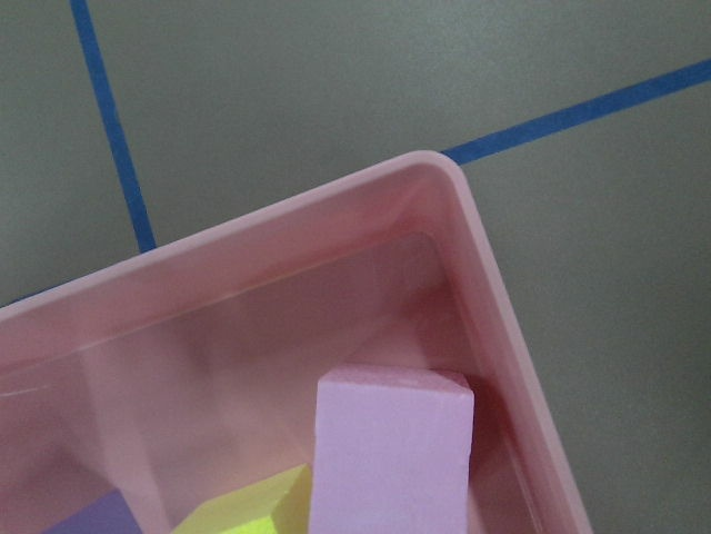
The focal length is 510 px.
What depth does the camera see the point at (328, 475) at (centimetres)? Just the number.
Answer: 20.3
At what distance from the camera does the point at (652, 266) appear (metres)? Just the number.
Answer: 0.248
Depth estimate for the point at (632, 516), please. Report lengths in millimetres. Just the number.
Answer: 244
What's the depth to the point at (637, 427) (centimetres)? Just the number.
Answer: 24.6
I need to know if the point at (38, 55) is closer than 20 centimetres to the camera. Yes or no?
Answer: no
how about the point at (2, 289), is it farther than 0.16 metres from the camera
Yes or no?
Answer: yes
